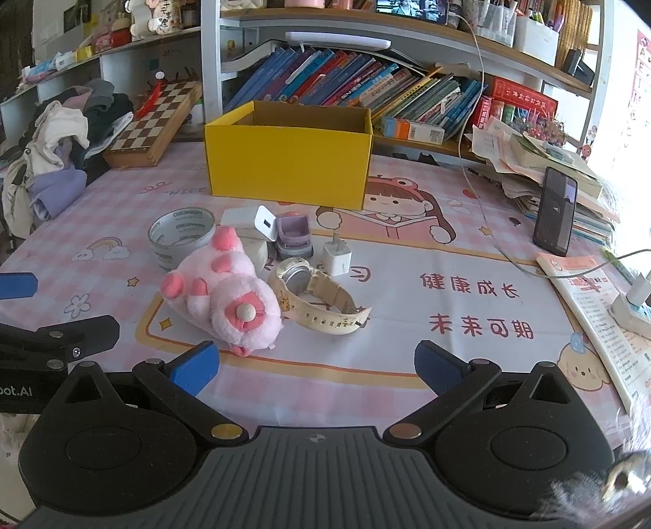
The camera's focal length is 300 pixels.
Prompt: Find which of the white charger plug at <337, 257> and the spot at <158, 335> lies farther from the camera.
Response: the white charger plug at <337, 257>

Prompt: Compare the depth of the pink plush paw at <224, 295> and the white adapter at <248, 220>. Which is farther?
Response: the white adapter

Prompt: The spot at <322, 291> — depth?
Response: 301 mm

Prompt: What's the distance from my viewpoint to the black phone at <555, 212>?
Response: 402 mm

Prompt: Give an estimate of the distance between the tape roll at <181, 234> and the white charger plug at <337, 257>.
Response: 202 mm

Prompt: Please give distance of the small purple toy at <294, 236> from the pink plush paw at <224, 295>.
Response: 135 mm

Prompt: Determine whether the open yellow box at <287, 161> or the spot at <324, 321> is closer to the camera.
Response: the spot at <324, 321>

